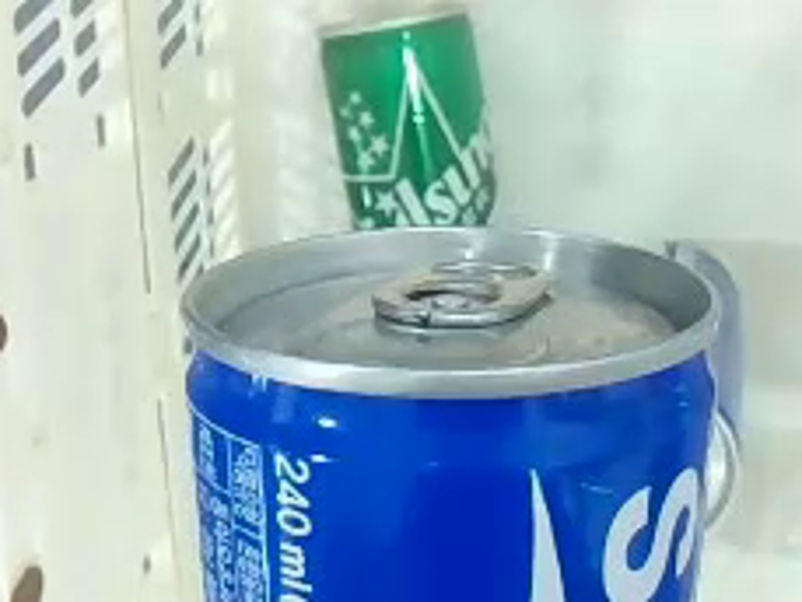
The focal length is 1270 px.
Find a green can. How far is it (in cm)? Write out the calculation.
Pixel: (401, 78)
Opposite edges: (337, 136), (486, 112)
Size in pixels = sqrt((486 - 337)**2 + (136 - 112)**2) = 151 px
Real size ~ 5.0 cm
Distance = focal length * real size / size in pixels = 1270 * 5.0 / 151 = 42.1 cm
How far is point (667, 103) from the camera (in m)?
0.417
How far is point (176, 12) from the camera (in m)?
0.395
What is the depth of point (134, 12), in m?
0.366
